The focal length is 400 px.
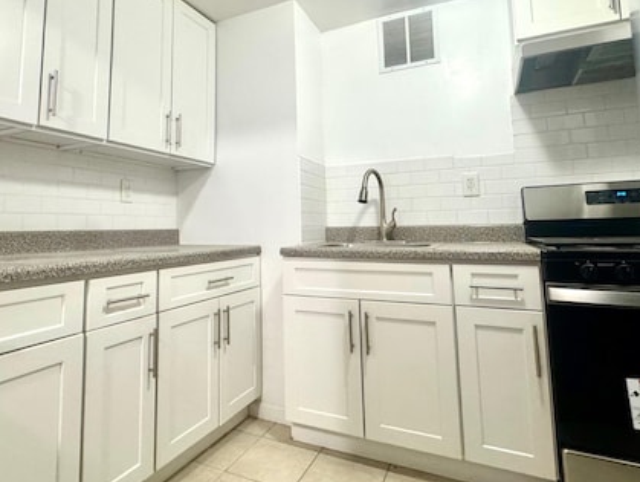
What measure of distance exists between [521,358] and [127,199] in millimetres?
1924

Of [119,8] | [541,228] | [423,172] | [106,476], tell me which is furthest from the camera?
[423,172]

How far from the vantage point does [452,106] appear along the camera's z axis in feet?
7.37

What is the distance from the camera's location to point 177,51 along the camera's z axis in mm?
2013

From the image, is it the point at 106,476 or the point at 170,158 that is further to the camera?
the point at 170,158

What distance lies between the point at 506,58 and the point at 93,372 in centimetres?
235

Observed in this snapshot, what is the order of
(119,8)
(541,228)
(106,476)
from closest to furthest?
(106,476), (119,8), (541,228)

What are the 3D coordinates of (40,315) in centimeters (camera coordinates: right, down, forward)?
(-79, 20, 109)

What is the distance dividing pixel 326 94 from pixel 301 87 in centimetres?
34

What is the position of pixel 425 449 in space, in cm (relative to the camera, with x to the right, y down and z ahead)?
(39, 79, 174)

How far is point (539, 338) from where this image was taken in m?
1.57

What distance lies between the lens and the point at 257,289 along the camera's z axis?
7.18 ft

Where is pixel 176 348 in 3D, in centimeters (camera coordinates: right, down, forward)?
(-57, 41, 160)

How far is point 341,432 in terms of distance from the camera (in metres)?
1.86

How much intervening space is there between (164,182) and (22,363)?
146 centimetres

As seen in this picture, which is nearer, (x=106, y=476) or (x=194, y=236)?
(x=106, y=476)

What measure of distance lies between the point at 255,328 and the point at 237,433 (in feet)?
1.61

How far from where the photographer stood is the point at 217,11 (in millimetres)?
2184

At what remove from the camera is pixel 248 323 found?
2.09 meters

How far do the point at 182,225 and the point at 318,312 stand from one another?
107cm

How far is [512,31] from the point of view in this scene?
1.90 m

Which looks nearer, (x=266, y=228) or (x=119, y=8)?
(x=119, y=8)

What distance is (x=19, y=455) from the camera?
1.06 meters
